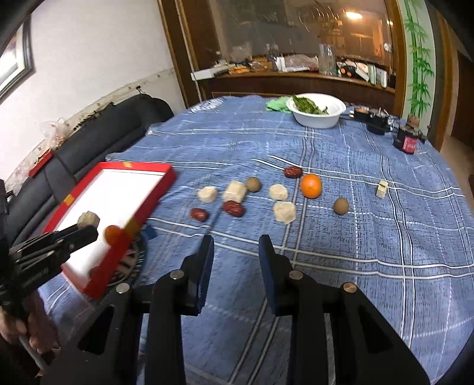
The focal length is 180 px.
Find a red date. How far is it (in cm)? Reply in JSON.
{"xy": [233, 208], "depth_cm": 21.6}
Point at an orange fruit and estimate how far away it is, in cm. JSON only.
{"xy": [112, 234], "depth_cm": 19.3}
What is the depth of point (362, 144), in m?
0.276
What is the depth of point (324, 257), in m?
0.160
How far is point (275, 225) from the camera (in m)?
0.202
